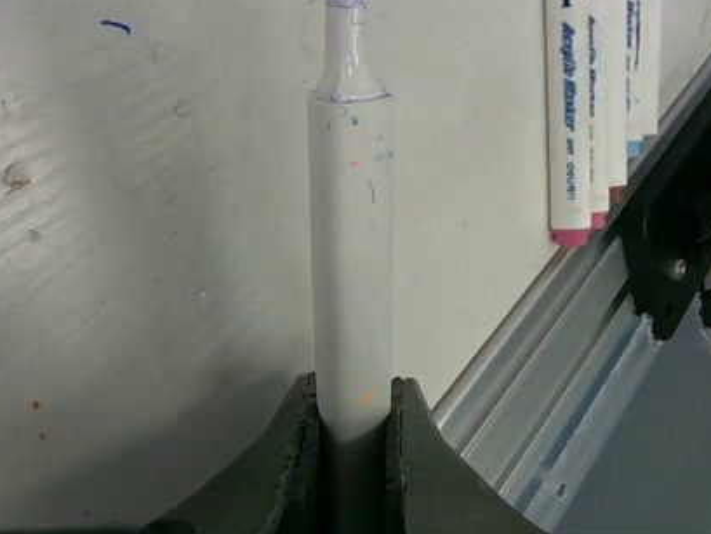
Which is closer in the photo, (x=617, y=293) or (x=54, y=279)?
(x=54, y=279)

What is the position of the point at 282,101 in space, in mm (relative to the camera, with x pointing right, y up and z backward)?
(-15, 35, -145)

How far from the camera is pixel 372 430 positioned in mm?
113

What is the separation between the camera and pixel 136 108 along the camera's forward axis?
12.4 cm

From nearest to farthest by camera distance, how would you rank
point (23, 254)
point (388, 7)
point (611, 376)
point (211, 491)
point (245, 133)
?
point (211, 491), point (23, 254), point (245, 133), point (388, 7), point (611, 376)

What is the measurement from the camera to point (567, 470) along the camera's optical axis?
0.253 m

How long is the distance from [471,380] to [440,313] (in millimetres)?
27

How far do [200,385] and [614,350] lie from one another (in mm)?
190

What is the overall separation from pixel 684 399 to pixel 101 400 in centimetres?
30.0

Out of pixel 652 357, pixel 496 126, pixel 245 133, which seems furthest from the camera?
pixel 652 357

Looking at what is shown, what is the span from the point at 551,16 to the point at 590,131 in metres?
0.040

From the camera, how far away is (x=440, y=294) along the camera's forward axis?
19.1 cm

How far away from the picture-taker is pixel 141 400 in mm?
132

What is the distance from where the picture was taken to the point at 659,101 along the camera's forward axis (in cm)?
27.9

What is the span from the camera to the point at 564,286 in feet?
0.777

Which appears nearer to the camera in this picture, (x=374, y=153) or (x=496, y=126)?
(x=374, y=153)

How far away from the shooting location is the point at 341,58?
0.093 meters

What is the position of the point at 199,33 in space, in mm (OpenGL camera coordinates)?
(-29, 44, -130)

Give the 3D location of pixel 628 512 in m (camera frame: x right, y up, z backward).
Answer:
(0.127, -0.114, -0.302)

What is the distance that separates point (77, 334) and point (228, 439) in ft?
0.135

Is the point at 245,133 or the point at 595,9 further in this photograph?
the point at 595,9

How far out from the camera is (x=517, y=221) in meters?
0.214

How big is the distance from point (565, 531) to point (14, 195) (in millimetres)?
233
